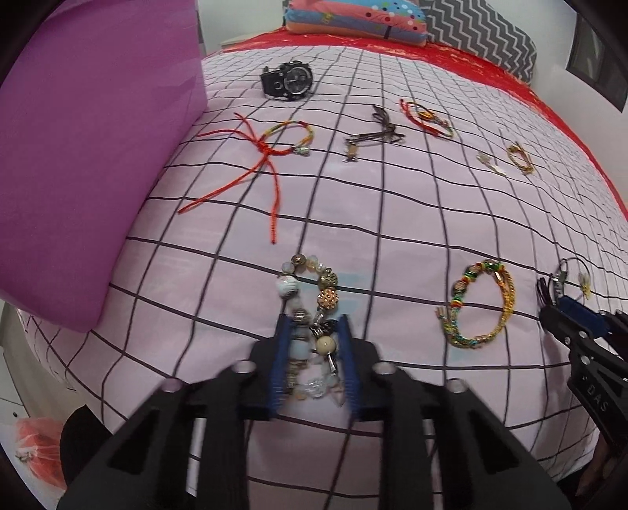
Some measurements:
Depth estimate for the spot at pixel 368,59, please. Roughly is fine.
39 centimeters
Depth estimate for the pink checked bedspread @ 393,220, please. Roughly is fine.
15 centimeters
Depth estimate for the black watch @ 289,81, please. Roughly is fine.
23 centimeters
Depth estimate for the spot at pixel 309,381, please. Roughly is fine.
10 centimeters
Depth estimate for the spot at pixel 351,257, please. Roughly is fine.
14 centimeters
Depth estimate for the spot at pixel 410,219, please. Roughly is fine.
15 centimeters
